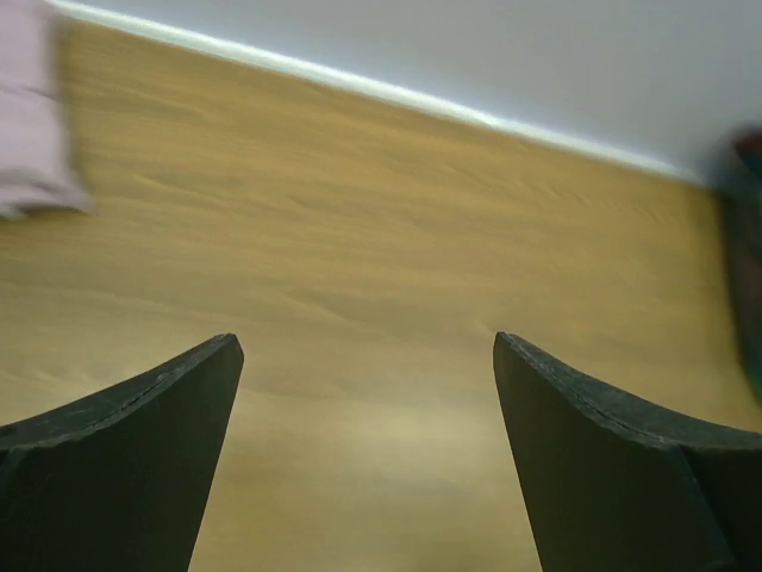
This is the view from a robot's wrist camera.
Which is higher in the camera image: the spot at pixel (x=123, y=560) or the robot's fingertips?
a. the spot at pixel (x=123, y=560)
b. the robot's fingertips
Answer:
b
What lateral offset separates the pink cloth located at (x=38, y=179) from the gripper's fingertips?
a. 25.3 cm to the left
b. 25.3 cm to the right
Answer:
a
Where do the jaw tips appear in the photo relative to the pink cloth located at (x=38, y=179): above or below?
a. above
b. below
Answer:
b
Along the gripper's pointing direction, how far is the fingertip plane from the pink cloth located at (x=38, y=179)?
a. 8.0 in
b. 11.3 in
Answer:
a
